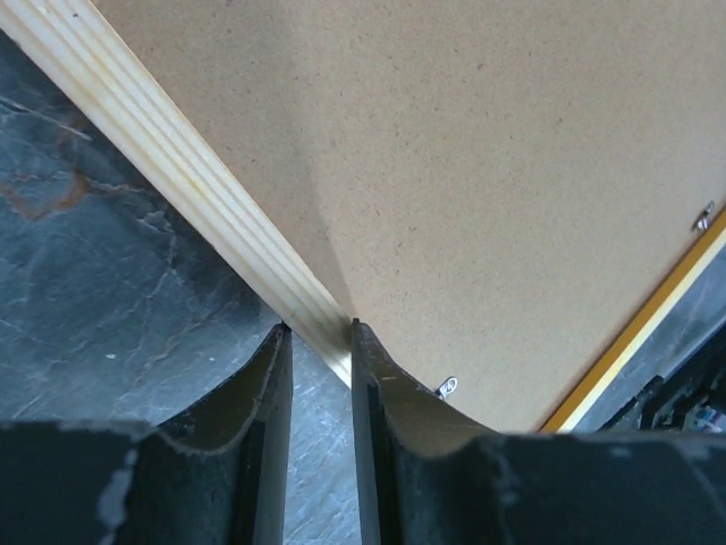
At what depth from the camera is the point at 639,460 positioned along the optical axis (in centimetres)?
3.4

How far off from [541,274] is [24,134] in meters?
0.199

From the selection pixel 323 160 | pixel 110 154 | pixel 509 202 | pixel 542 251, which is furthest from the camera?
pixel 542 251

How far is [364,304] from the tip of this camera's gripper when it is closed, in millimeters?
25

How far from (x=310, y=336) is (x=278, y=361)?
3.7 centimetres

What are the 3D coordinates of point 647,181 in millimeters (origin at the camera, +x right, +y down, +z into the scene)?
(138, -45, 248)

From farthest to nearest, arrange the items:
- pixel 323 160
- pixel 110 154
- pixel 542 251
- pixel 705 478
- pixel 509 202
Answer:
pixel 542 251
pixel 509 202
pixel 323 160
pixel 110 154
pixel 705 478

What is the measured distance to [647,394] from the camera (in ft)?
1.283

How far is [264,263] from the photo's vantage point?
130mm

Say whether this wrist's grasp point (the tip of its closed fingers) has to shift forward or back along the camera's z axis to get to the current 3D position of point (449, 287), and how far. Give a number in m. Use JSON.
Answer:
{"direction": "forward", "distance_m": 0.043}

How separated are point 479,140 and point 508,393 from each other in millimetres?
135

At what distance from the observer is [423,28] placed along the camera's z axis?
142 mm

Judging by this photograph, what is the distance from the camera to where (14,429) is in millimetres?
32

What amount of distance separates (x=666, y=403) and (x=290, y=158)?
0.389 meters

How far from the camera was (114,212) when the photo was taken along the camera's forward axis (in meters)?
0.115

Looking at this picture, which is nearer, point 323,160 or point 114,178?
point 114,178

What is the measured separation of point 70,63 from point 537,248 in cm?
18.3

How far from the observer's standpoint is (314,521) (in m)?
0.206

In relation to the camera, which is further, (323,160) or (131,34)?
(323,160)

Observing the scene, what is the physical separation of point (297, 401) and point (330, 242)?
0.061 m

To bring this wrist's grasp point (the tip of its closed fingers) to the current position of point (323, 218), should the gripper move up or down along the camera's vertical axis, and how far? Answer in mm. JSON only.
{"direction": "up", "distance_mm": 35}

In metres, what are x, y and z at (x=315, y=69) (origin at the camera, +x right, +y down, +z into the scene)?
(-0.012, -0.053, 0.128)

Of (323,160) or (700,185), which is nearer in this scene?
(323,160)

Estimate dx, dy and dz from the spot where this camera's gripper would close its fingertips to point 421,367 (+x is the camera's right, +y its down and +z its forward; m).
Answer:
(0.036, 0.019, 0.052)

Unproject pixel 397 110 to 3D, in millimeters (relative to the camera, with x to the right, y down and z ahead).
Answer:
(10, -48, 147)

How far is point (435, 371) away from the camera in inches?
8.14

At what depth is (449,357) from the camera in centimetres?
20.9
